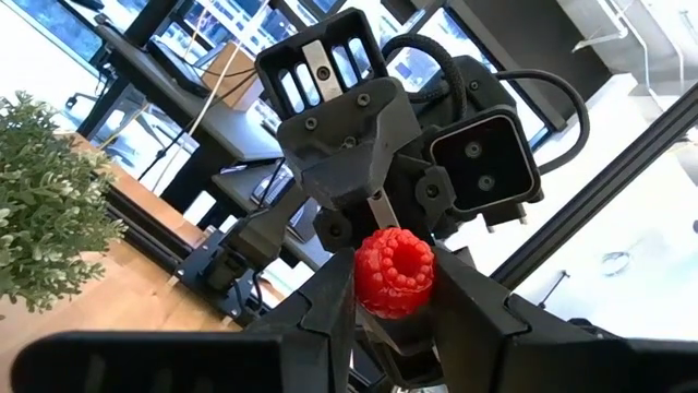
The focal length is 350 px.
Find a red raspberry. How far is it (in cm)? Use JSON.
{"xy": [394, 272], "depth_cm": 9.3}
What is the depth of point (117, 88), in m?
1.781
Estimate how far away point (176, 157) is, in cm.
83.8
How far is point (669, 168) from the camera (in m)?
2.941
